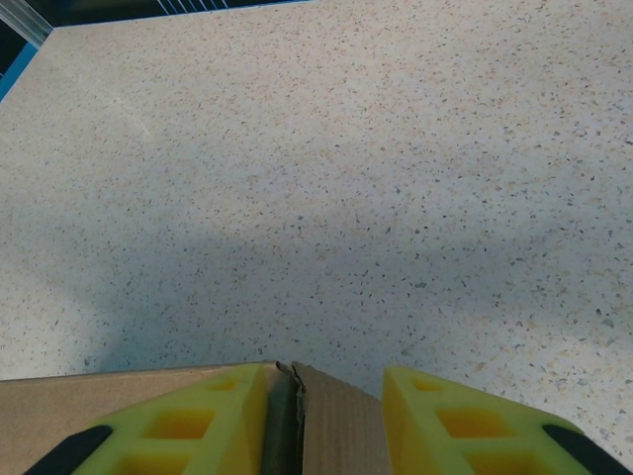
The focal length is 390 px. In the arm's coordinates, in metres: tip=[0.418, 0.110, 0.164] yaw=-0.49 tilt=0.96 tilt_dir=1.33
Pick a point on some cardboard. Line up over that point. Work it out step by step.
Cardboard: pixel (323, 429)
Going straight down, the gripper lands at: (336, 389)
Offset right in the image ≈ -0.004 m
Offset up in the image ≈ -0.010 m
Image right, in the arm's axes = (cos(yaw), sin(yaw)) = (cos(-0.49), sin(-0.49)) = (0.882, -0.471)
Image up, in the arm's axes = (-sin(yaw), cos(yaw)) = (0.471, 0.882)
Move = offset right · image right + offset up · image up = -0.004 · (0.882, -0.471) + (-0.010) · (0.471, 0.882) = (-0.008, -0.007) m
Goal = tip + move = (0.418, 0.110) + (-0.008, -0.007) = (0.410, 0.103) m
Distance to move = √((-0.008)² + (-0.007)²) = 0.011 m
Lined up before the move (within 0.02 m)? 0.011 < 0.02, so yes
